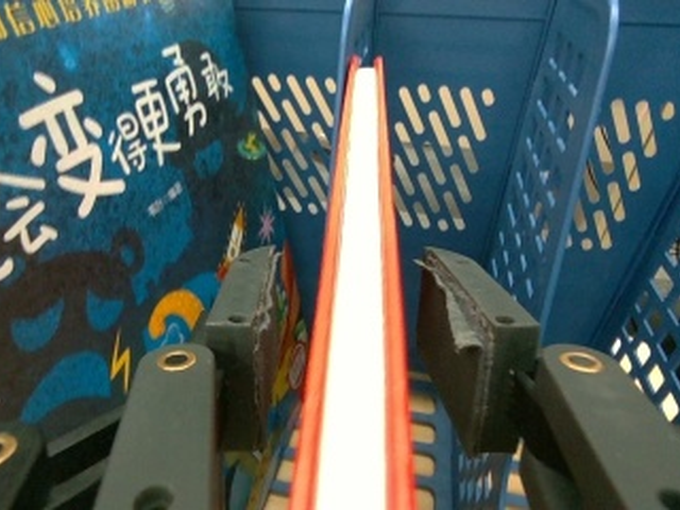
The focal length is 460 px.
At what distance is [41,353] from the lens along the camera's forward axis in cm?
12.3

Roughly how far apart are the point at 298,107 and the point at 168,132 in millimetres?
103

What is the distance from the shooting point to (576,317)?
12.08 inches

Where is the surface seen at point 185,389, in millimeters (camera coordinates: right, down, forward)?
(-20, 18, 60)

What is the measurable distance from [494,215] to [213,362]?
236 millimetres

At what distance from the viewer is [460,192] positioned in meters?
0.273

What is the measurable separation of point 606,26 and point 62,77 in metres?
0.163

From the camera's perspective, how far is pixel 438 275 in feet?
0.313

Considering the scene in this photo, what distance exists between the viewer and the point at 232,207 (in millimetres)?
223

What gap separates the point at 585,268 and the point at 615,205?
4.4cm

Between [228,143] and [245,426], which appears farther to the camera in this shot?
[228,143]

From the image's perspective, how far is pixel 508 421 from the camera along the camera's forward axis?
0.256ft

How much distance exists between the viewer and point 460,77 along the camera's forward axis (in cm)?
23.6

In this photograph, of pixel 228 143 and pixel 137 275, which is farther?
pixel 228 143

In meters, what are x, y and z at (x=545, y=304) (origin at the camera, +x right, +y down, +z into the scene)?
(0.074, 0.018, 0.171)

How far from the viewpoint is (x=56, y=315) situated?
127mm

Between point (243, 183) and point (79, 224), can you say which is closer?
point (79, 224)
